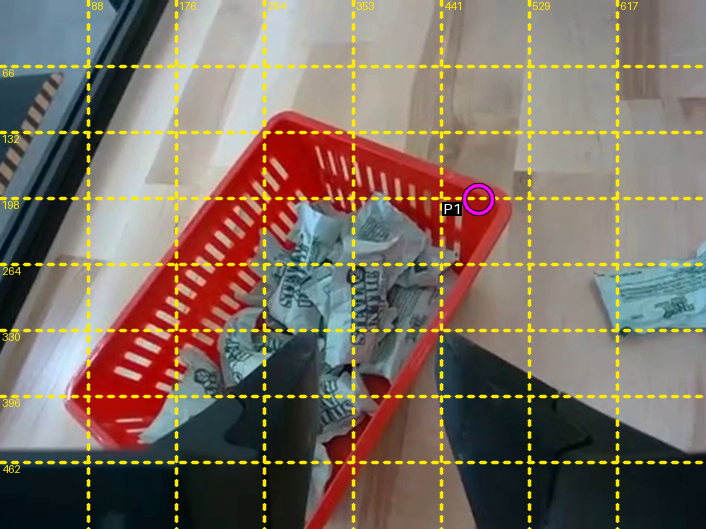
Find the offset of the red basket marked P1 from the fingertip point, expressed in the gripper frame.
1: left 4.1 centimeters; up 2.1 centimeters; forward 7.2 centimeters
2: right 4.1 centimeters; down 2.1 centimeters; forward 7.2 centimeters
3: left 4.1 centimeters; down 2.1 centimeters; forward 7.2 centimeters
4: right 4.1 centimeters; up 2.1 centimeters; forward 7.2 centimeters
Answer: 4
